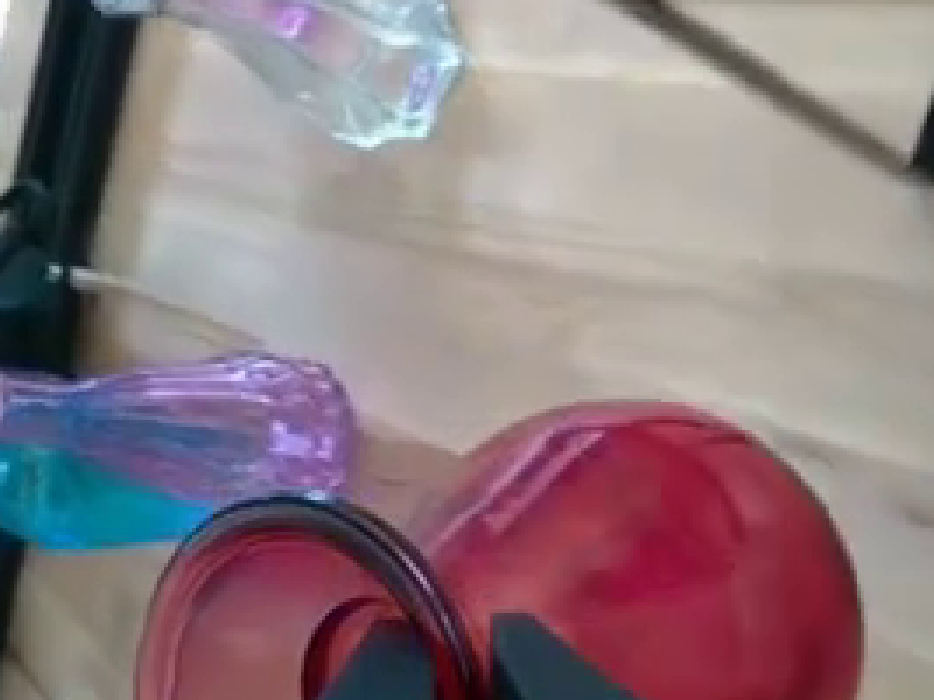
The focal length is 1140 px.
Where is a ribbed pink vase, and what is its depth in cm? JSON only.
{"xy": [229, 432], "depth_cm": 43.2}
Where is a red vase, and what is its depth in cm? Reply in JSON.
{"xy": [624, 523], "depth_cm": 13.9}
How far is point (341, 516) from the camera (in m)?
0.11
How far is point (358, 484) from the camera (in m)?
0.45
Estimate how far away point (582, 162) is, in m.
0.38
